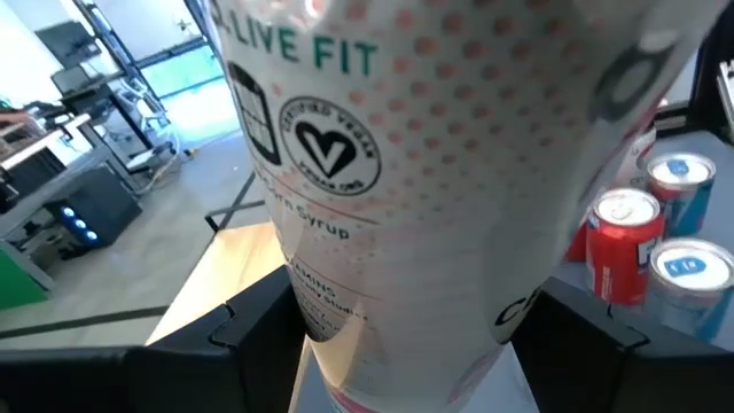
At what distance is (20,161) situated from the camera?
2.681 m

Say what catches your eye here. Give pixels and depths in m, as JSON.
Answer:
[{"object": "can", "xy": [424, 172], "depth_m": 0.044}]

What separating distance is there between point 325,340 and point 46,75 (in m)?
4.574

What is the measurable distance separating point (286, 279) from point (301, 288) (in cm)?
1.7

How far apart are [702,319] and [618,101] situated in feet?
1.177

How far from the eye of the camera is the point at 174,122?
14.525 ft

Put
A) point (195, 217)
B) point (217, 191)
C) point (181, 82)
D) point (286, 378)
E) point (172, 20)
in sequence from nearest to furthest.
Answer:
point (286, 378) < point (195, 217) < point (217, 191) < point (172, 20) < point (181, 82)

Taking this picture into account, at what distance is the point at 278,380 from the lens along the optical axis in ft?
0.253

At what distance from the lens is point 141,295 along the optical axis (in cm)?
215.0

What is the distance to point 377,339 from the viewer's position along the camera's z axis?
69 mm

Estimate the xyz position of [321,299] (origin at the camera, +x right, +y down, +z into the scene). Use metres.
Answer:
(-0.009, 0.017, 0.068)

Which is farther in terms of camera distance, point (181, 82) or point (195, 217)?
point (181, 82)

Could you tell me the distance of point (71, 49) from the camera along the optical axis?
132.61 inches

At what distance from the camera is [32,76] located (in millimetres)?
3235

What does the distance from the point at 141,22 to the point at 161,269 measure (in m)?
3.232

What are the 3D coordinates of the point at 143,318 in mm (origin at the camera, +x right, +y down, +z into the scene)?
(-1215, 584, 1969)

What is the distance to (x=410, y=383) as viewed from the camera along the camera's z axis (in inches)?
3.14
